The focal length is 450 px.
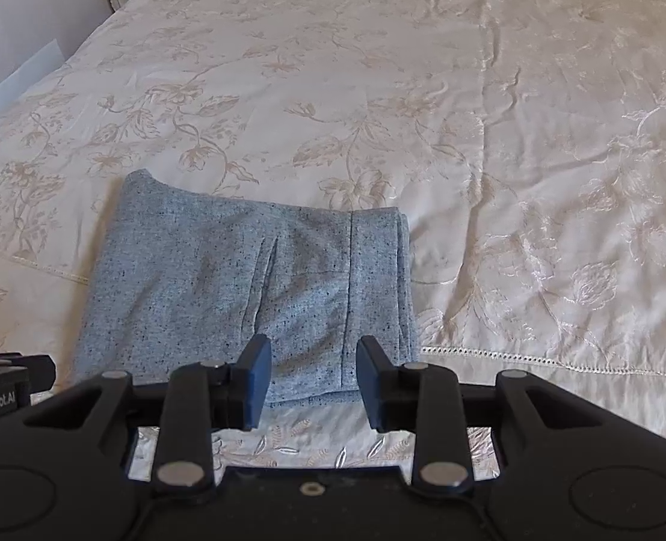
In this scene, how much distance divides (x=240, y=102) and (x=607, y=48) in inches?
27.27

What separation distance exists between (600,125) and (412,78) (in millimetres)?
286

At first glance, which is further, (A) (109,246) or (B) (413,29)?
(B) (413,29)

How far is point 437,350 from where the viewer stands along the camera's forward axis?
0.376 meters

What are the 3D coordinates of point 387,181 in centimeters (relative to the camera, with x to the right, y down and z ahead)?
(6.1, -9.8, 49.2)

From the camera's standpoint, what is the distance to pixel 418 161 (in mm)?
507

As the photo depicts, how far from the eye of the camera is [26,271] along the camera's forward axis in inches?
18.13

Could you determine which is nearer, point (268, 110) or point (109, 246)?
point (109, 246)

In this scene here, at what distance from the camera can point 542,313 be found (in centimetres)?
38.6

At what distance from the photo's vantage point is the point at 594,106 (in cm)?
56.0

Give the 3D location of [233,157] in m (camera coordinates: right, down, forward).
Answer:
(-0.123, -0.139, 0.536)

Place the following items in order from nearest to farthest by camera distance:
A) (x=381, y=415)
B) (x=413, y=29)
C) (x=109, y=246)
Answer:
(x=381, y=415), (x=109, y=246), (x=413, y=29)

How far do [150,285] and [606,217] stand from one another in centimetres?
49.4

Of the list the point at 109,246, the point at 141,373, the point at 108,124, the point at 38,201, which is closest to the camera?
the point at 141,373

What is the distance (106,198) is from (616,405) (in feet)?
1.980

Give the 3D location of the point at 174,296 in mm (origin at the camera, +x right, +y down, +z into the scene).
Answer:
(-145, 25, 396)

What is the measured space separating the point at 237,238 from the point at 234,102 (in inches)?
11.37

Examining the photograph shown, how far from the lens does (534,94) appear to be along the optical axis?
578 mm

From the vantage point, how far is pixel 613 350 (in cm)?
35.6

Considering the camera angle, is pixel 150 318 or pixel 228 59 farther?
pixel 228 59

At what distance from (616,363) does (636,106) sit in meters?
0.451

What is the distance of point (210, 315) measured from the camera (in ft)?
1.233

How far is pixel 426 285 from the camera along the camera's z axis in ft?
1.356
